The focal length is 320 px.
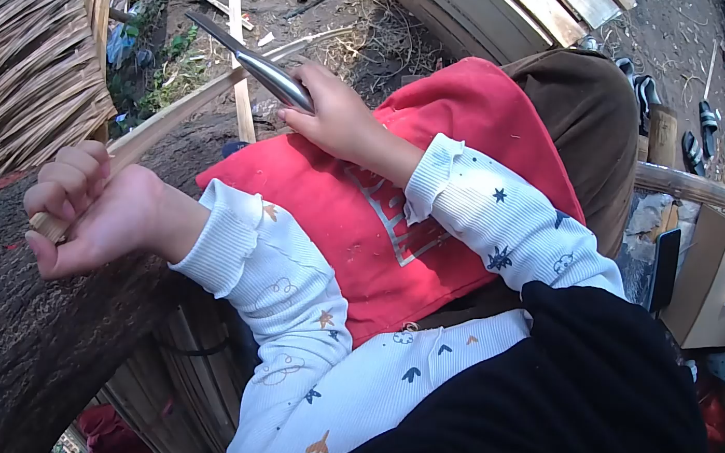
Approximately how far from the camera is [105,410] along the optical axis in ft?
1.957

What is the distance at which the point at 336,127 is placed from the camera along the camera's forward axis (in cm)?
29.1

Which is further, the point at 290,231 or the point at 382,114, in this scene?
the point at 382,114

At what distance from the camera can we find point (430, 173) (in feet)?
0.944

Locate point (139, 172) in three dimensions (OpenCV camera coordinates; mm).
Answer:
(-150, -38, 174)

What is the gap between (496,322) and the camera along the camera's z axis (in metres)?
0.289

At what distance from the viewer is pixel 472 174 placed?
288mm

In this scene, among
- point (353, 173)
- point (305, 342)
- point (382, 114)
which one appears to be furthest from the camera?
point (382, 114)

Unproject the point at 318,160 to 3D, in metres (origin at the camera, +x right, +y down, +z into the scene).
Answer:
(-0.050, -0.077, 0.361)

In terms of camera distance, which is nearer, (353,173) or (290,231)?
(290,231)

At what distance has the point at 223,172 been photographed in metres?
0.317

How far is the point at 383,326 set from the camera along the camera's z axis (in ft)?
1.274

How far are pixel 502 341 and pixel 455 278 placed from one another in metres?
0.130

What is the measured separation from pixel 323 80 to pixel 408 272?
24.3 centimetres

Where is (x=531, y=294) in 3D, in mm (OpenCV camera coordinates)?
(154, 60, 255)

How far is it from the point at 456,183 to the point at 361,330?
8.58 inches

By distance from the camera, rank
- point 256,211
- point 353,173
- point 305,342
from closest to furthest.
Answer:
point 256,211
point 305,342
point 353,173

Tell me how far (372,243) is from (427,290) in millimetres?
103

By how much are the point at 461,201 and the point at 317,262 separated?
151 mm

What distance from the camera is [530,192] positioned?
26.9 centimetres

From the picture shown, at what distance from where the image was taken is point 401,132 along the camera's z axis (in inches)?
14.12

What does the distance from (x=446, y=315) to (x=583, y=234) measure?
0.199 m

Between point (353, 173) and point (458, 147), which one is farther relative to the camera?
point (353, 173)
